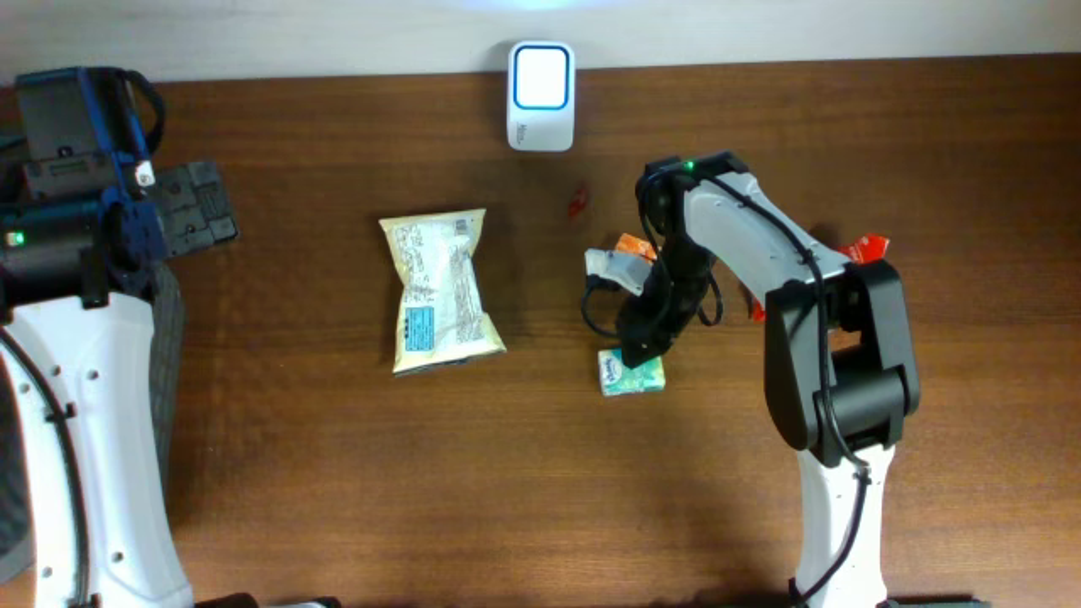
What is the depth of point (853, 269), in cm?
54.9
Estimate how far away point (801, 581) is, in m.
0.689
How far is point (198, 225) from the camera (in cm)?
59.6
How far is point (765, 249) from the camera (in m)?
0.596
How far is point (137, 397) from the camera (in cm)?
42.3
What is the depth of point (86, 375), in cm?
39.6
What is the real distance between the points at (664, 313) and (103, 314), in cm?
56.0
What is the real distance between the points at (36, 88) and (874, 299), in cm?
54.6
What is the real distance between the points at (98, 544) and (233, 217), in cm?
30.9
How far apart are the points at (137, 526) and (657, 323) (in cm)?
54.6
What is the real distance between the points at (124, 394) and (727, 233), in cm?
46.1
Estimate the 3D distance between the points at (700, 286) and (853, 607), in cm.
33.1
